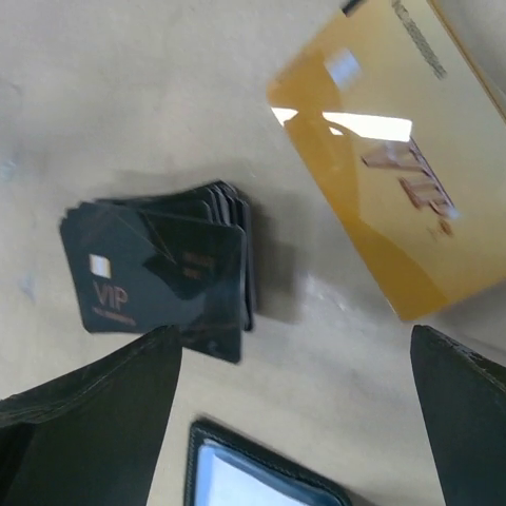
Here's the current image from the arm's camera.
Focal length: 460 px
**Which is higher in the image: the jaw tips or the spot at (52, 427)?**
The jaw tips are higher in the image.

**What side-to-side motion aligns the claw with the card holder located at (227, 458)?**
Roughly 0.031 metres to the left.

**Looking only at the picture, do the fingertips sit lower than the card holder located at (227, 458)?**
No.

